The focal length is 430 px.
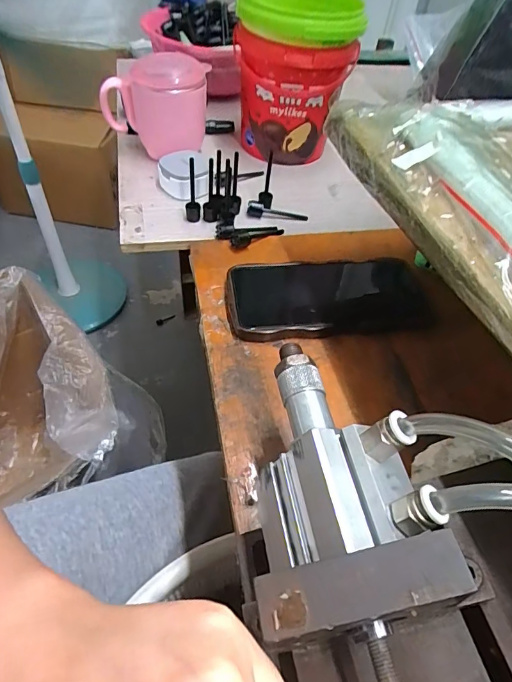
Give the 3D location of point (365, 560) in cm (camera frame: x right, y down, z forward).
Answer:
(3.7, 7.5, 14.7)

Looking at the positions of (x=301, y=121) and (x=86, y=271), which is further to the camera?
(x=86, y=271)

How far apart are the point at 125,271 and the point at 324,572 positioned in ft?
4.462

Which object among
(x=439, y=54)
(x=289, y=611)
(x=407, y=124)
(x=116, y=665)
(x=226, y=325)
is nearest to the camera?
(x=116, y=665)

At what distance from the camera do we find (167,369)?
3.856ft

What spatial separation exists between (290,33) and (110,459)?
0.526m

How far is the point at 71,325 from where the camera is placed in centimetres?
67.8

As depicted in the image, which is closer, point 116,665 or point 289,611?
point 116,665

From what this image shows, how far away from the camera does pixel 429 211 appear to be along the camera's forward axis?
0.771 ft

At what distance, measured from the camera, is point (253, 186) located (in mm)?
500

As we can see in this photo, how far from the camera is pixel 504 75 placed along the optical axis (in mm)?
368

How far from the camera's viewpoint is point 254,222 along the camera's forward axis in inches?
17.51

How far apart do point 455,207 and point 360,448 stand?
139mm

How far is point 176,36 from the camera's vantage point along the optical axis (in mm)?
594

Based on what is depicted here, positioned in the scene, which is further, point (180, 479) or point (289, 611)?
point (180, 479)

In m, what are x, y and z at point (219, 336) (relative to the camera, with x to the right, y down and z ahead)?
(-0.028, -0.004, 0.340)

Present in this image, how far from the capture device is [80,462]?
0.554 metres

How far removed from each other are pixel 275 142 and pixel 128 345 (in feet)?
2.802

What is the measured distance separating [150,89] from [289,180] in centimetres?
17.7

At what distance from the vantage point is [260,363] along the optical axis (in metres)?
0.329

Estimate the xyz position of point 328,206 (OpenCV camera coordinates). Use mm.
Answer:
(80, -150, 481)

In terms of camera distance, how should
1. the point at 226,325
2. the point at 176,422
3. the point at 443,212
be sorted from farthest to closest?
the point at 176,422
the point at 226,325
the point at 443,212
